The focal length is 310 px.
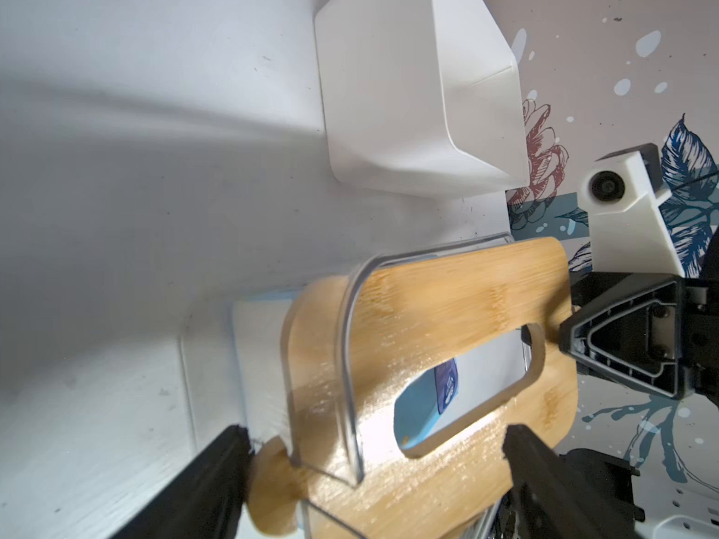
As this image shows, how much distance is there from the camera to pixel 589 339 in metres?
0.154

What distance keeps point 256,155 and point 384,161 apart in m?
0.079

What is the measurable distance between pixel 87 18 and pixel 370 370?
0.175 meters

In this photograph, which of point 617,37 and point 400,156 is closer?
point 400,156

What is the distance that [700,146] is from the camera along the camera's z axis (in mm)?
452

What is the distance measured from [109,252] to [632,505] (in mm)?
508

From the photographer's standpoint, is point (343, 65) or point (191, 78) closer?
point (191, 78)

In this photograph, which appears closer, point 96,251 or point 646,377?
point 96,251

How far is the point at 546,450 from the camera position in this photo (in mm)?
78

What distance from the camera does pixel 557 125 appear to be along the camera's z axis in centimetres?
56.8

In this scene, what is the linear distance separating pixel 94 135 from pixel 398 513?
0.606 ft

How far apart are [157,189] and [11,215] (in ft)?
0.150

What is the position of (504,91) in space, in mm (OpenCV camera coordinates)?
(159, -182, 325)

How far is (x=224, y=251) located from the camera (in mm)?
167

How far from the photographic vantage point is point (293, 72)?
0.688ft

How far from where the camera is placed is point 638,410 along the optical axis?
0.586m

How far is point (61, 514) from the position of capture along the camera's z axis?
0.118 meters

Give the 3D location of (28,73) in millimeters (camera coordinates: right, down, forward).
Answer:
(-119, -66, 119)

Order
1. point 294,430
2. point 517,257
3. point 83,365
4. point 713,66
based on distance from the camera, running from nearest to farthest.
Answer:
point 294,430
point 83,365
point 517,257
point 713,66

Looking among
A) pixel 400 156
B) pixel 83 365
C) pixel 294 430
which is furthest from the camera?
pixel 400 156

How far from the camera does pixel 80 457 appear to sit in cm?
12.3

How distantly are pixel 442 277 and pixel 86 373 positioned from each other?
0.474 feet

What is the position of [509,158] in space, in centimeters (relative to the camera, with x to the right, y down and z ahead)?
(16.7, -11.5, 33.1)
